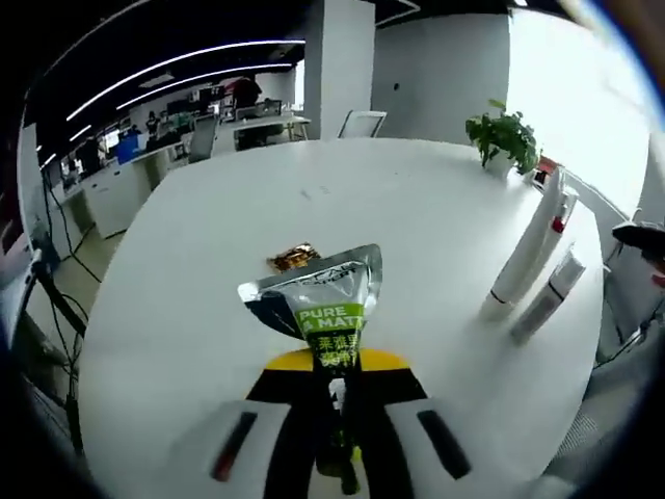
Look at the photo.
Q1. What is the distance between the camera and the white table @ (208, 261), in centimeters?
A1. 27.5 cm

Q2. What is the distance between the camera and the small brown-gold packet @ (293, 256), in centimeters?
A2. 28.8 cm

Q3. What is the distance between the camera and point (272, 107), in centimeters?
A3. 305.7 cm

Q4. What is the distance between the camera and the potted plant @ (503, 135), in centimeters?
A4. 60.3 cm

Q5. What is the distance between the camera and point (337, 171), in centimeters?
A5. 56.4 cm

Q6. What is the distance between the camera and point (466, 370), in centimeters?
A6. 16.0 cm

